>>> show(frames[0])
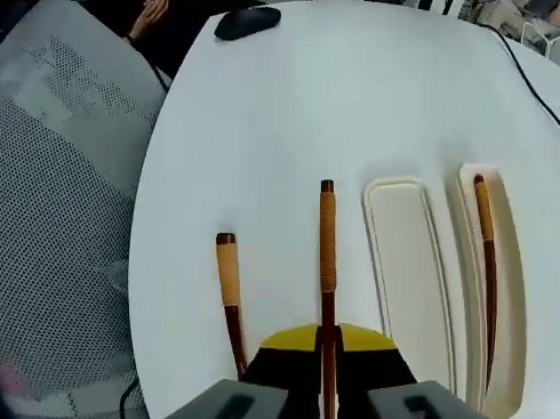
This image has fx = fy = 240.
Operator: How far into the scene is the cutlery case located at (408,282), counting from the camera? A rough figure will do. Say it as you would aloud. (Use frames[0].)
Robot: fifteen centimetres
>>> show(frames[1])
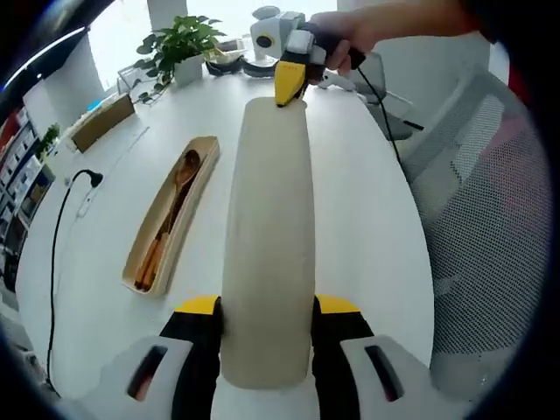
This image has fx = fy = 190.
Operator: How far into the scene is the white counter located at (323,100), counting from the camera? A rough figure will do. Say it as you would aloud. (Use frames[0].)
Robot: twenty-two centimetres
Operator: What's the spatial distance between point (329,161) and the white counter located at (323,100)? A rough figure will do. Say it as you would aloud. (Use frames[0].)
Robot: seven centimetres
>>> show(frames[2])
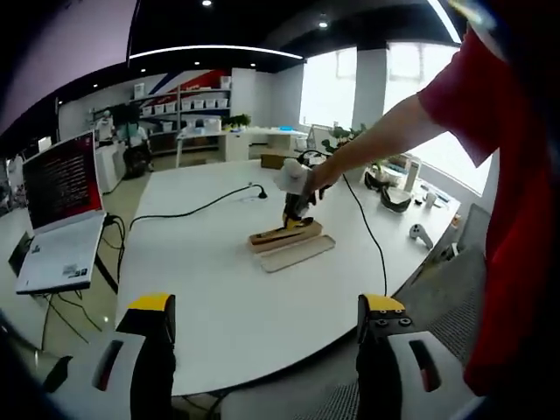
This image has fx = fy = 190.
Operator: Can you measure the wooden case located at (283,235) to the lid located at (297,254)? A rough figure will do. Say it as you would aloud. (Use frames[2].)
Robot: eight centimetres
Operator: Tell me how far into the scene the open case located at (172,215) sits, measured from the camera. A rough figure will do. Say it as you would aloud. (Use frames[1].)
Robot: nineteen centimetres
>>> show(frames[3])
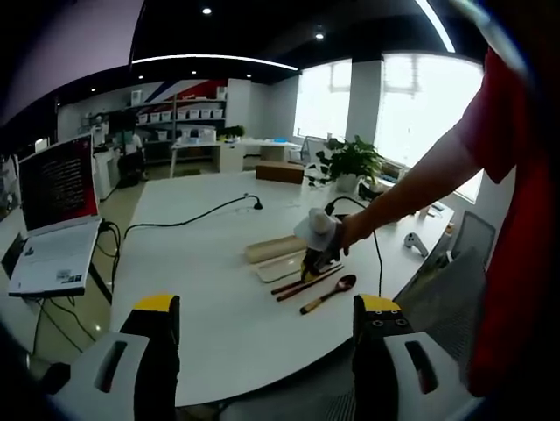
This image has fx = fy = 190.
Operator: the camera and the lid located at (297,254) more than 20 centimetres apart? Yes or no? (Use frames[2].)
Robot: yes
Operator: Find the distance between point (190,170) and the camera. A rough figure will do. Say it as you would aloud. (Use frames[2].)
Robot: one hundred seven centimetres
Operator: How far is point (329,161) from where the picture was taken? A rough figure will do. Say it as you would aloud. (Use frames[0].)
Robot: twenty centimetres
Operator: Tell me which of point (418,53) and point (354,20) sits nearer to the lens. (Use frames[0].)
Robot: point (418,53)
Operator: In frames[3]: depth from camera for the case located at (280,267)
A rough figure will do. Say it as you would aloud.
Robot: forty-eight centimetres
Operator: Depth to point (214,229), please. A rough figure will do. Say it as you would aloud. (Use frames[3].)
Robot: sixty-one centimetres
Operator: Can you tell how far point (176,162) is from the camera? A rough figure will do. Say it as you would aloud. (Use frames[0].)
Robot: twenty-two centimetres
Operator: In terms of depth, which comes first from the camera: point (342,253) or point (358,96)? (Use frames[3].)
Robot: point (342,253)
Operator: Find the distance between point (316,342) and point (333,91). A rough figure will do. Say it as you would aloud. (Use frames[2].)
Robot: four hundred twenty-two centimetres
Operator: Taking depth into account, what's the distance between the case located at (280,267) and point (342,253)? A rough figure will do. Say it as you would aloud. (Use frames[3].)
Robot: twenty-one centimetres
